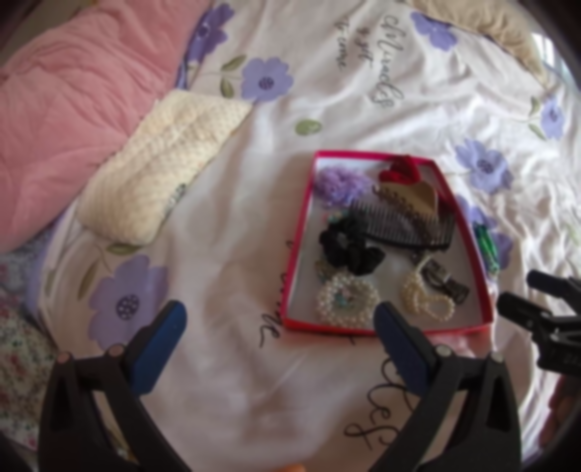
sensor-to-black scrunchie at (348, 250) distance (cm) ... 19.4
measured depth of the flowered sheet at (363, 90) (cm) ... 41.5
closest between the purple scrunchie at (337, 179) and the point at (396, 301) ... point at (396, 301)
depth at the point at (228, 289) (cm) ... 23.1
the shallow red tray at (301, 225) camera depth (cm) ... 25.4
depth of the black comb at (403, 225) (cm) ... 23.2
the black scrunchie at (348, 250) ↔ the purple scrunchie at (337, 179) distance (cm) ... 13.2
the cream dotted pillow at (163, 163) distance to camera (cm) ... 33.6
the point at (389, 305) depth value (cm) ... 9.9
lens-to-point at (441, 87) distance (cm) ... 33.3
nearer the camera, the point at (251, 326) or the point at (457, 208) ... point at (251, 326)
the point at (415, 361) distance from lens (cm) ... 6.3
